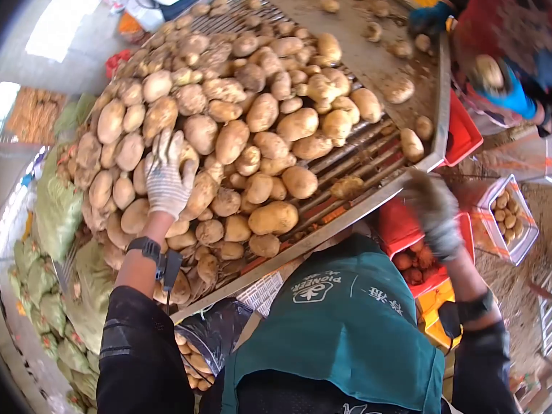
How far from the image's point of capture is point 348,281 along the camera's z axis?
325 mm

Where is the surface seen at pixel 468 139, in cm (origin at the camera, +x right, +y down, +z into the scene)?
(66.0, -24.2, 52.8)

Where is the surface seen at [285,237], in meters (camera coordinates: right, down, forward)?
(0.021, 0.071, 0.507)

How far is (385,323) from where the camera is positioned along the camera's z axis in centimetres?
21.5

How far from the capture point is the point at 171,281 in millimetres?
329

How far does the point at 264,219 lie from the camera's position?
0.44m

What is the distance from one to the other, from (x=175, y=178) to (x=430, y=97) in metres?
0.61

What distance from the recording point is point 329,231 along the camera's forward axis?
1.414 ft

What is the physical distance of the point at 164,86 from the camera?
1.163ft

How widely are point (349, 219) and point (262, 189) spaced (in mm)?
180

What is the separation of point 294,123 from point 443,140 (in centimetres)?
32.3

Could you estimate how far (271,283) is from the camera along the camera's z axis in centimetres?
119.9

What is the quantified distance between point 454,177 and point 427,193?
3.539ft

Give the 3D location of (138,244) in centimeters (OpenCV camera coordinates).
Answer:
(-21.3, 5.6, 29.0)

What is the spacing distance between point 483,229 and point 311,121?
0.71m

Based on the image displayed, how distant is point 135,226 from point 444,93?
0.74 metres

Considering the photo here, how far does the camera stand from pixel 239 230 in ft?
1.57

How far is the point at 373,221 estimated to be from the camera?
0.96 meters
